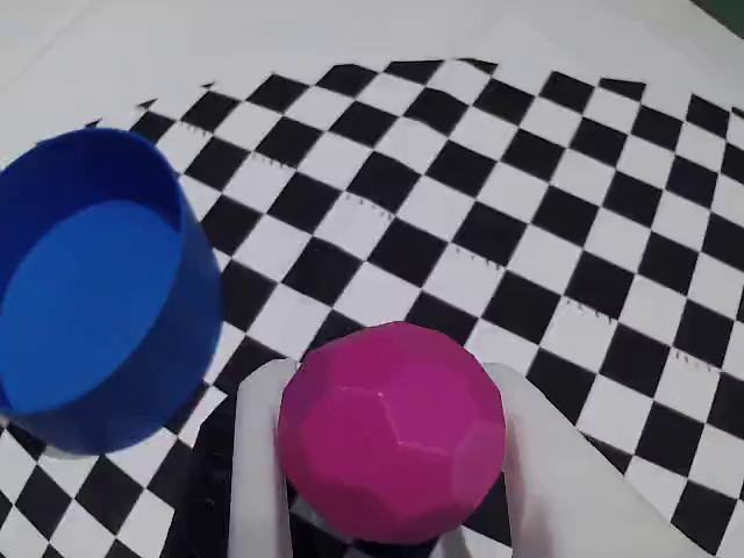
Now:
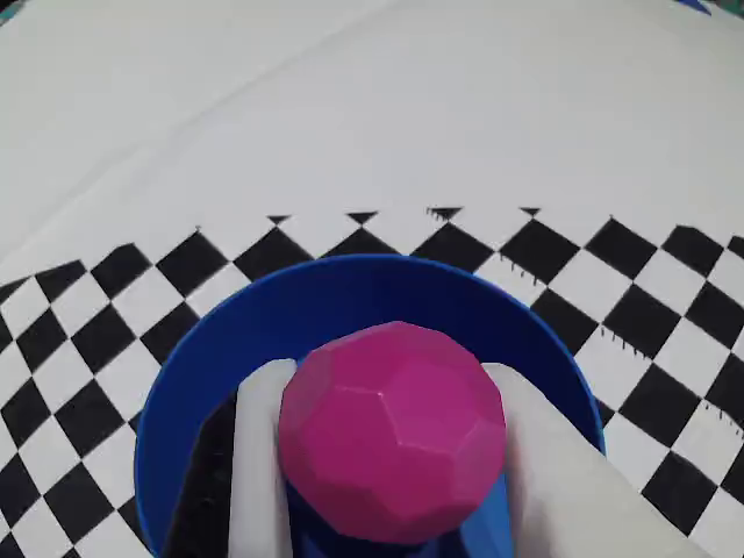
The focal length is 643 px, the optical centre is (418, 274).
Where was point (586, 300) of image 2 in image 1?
[244, 137]
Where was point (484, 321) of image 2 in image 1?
[137, 161]
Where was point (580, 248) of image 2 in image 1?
[245, 101]
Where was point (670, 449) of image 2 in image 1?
[313, 235]
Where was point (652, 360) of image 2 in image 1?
[298, 169]
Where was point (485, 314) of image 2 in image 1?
[135, 155]
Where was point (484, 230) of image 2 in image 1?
[173, 108]
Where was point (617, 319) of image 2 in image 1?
[269, 145]
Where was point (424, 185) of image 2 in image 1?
[138, 89]
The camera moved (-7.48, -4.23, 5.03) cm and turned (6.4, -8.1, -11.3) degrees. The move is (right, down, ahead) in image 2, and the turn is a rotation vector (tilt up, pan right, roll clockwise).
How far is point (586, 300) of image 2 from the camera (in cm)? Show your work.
In image 1: (244, 137)
Lens distortion: too large to triangulate
Estimated depth ≈ 19.0 cm
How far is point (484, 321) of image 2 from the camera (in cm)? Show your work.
In image 1: (137, 161)
Lens distortion: too large to triangulate
Estimated depth ≈ 15.6 cm
